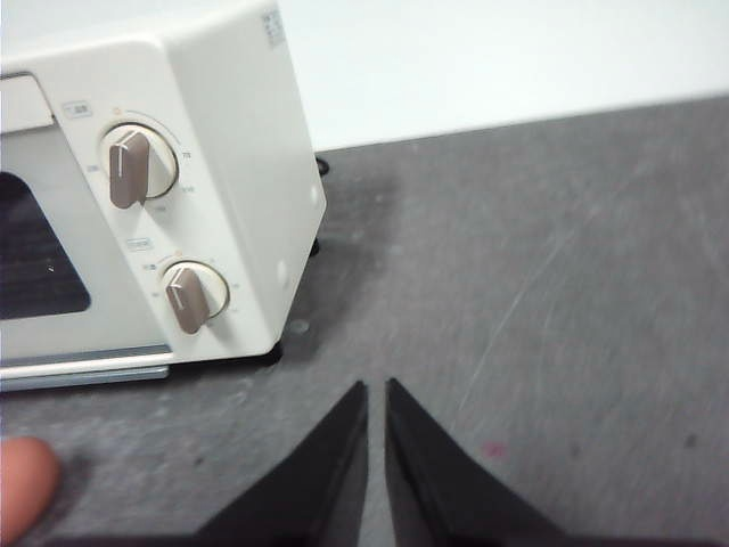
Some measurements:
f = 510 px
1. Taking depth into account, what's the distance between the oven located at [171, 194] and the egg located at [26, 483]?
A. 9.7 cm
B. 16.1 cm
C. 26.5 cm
B
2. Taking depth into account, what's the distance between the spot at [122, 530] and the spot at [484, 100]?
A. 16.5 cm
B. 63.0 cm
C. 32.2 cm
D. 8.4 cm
B
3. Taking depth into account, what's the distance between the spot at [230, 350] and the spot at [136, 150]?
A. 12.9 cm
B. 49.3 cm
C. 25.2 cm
A
